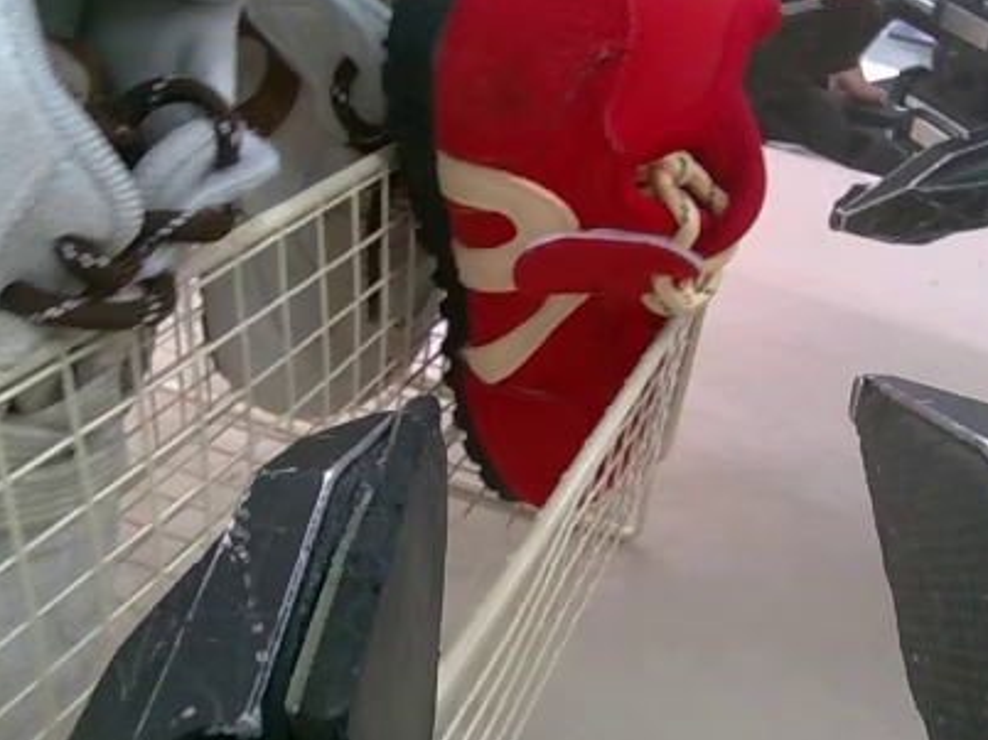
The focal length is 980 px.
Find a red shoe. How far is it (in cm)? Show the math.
Location: (571, 119)
Opposite edges: (410, 197), (751, 225)
Apparent size = √((751 - 410)² + (225 - 197)²) = 342 px
Actual size ≈ 7.7 cm
Distance from the camera = focal length · actual size / apparent size = 980 · 7.7 / 342 = 22.1 cm
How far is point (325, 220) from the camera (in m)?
0.229
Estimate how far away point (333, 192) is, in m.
0.220
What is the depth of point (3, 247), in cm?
12.7
